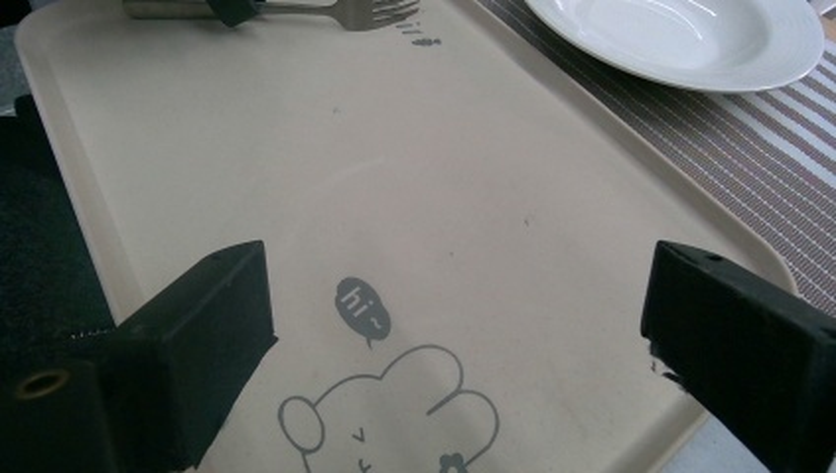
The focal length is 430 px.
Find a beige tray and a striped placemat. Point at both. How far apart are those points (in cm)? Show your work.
Beige tray: at (428, 172), depth ≈ 22.7 cm
Striped placemat: at (750, 142), depth ≈ 26.6 cm
Gap in the image plane ≈ 20.4 cm
Depth gap = 26.6 - 22.7 = 3.9 cm
Distance = √(gap in the image plane² + depth gap²) = √(20.4² + 3.9²) = 20.8 cm
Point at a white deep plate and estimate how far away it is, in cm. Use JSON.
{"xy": [700, 44], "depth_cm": 30.1}
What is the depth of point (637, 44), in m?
0.295
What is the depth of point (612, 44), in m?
0.292
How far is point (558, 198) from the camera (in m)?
0.225
